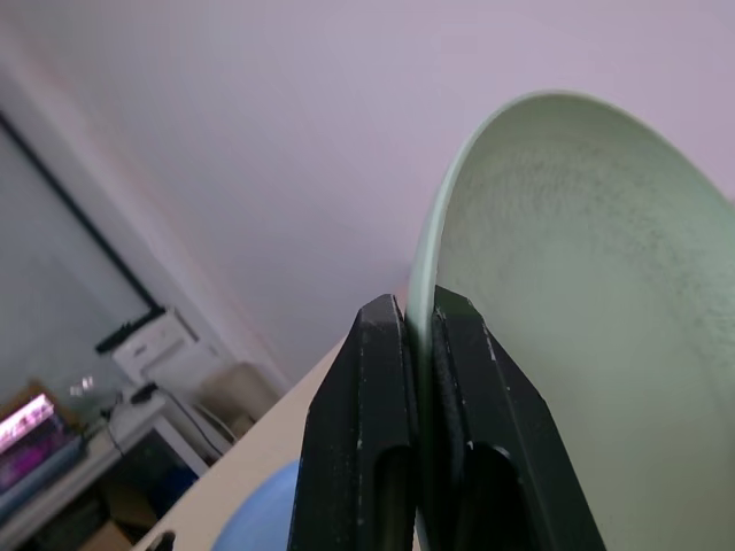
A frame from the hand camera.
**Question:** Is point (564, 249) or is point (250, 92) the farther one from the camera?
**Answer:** point (250, 92)

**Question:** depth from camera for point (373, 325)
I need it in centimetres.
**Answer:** approx. 7.5 centimeters

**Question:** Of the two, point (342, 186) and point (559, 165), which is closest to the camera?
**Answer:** point (559, 165)

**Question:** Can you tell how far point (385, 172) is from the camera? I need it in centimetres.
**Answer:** approx. 81.3 centimeters

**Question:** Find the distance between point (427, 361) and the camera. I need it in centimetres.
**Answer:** approx. 7.5 centimeters

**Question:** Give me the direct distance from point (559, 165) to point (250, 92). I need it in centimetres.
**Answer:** approx. 84.0 centimeters

